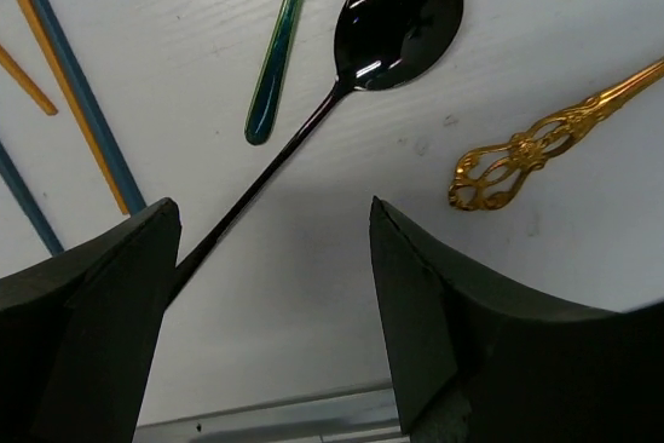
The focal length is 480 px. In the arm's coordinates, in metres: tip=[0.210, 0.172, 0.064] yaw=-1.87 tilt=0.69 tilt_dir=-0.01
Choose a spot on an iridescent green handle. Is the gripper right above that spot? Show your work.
Iridescent green handle: pixel (260, 122)
Going straight down, the gripper lands at: (308, 170)
Gap right in the image ≈ -0.020 m
Gap up in the image ≈ 0.020 m
Image right, in the arm's axes = (cos(yaw), sin(yaw)) = (cos(-1.87), sin(-1.87)) = (-0.295, -0.956)
Image up, in the arm's axes = (-sin(yaw), cos(yaw)) = (0.956, -0.295)
Move = gap right * image right + gap up * image up = -0.020 * (-0.295, -0.956) + 0.020 * (0.956, -0.295) = (0.025, 0.013) m
Target = tip + move = (0.210, 0.172) + (0.025, 0.013) = (0.235, 0.185) m
Length of the move = sqrt(0.025^2 + 0.013^2) = 0.028 m
Lined up (within 0.02 m)? 0.028 >= 0.02, so no
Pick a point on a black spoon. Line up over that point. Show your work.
Black spoon: pixel (399, 18)
Going straight down, the gripper lands at: (308, 170)
Gap right in the image ≈ 0.035 m
Gap up in the image ≈ 0.061 m
Image right, in the arm's axes = (cos(yaw), sin(yaw)) = (cos(-1.87), sin(-1.87)) = (-0.295, -0.956)
Image up, in the arm's axes = (-sin(yaw), cos(yaw)) = (0.956, -0.295)
Move = gap right * image right + gap up * image up = 0.035 * (-0.295, -0.956) + 0.061 * (0.956, -0.295) = (0.048, -0.051) m
Target = tip + move = (0.210, 0.172) + (0.048, -0.051) = (0.258, 0.121) m
Length of the move = sqrt(0.048^2 + (-0.051)^2) = 0.070 m
Lined up to begin with (within 0.02 m)? 0.070 >= 0.02, so no
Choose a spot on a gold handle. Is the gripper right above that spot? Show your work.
Gold handle: pixel (555, 133)
Going straight down, the gripper lands at: (308, 170)
Gap right in the image ≈ 0.094 m
Gap up in the image ≈ 0.021 m
Image right, in the arm's axes = (cos(yaw), sin(yaw)) = (cos(-1.87), sin(-1.87)) = (-0.295, -0.956)
Image up, in the arm's axes = (-sin(yaw), cos(yaw)) = (0.956, -0.295)
Move = gap right * image right + gap up * image up = 0.094 * (-0.295, -0.956) + 0.021 * (0.956, -0.295) = (-0.008, -0.096) m
Target = tip + move = (0.210, 0.172) + (-0.008, -0.096) = (0.202, 0.076) m
Length of the move = sqrt((-0.008)^2 + (-0.096)^2) = 0.096 m
Lined up (within 0.02 m)? 0.096 >= 0.02, so no
